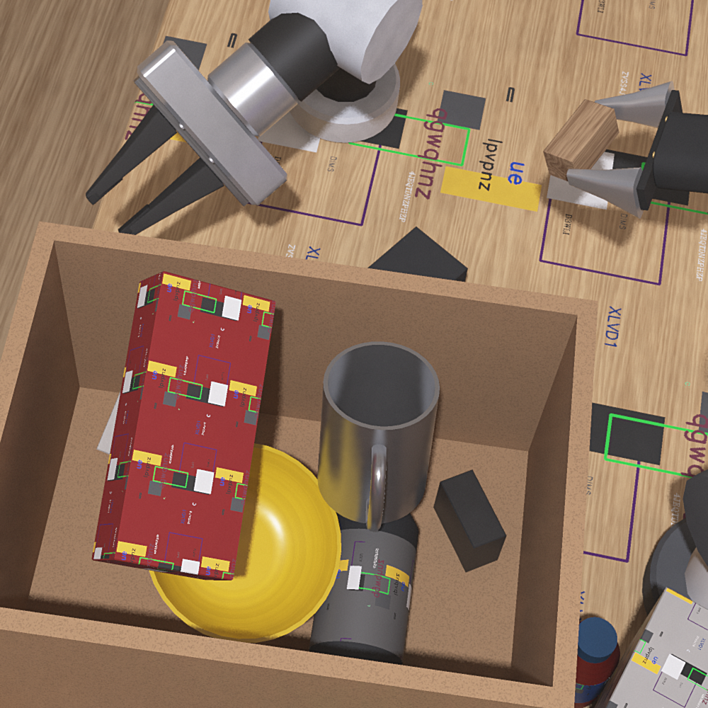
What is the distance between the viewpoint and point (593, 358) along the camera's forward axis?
3.635ft

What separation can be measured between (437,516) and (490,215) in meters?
0.301

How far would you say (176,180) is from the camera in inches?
47.81

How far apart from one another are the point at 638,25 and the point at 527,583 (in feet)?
2.061

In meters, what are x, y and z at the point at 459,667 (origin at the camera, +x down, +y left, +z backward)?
(0.239, -0.080, -1.217)

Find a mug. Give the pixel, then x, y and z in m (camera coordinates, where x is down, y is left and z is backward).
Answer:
(374, 451), at (0.065, -0.014, -1.068)

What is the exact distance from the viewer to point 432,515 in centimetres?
127.9

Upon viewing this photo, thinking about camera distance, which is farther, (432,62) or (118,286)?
(432,62)

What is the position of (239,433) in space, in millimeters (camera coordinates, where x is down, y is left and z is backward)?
(53, 76, -1059)

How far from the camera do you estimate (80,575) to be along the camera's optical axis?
1234mm

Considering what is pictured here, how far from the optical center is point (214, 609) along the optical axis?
45.12 inches

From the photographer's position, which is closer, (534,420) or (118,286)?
(118,286)

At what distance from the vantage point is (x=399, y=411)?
115.9 centimetres

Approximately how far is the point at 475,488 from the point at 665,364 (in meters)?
0.234

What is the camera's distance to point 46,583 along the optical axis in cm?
122.9

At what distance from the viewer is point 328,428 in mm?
1094

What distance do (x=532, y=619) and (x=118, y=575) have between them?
0.325 metres

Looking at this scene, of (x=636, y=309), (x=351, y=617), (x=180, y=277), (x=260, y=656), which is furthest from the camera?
(x=636, y=309)

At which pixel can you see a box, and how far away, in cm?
(469,520), 122.4 cm
